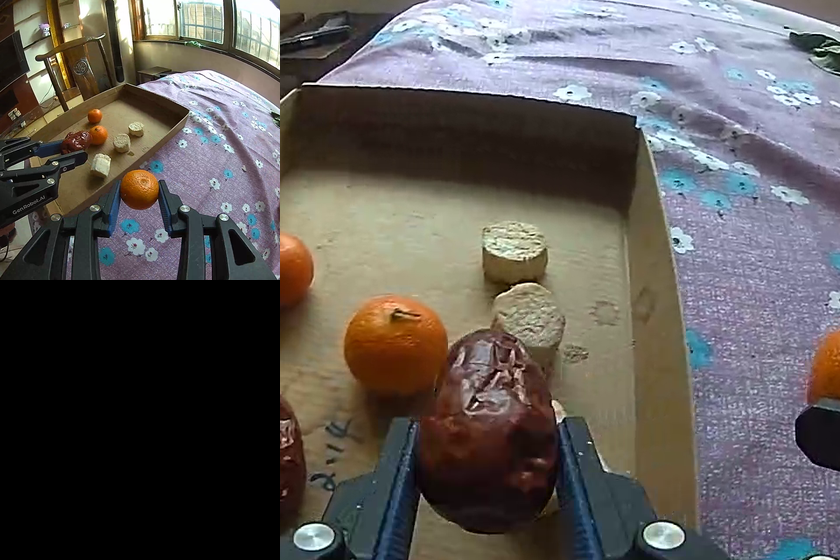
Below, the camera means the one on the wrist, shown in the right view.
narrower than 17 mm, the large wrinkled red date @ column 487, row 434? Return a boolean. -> false
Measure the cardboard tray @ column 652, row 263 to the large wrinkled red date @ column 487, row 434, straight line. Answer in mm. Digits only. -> 148
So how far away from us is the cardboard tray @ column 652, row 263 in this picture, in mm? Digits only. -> 225
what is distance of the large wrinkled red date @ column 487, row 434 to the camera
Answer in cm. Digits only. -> 10.2
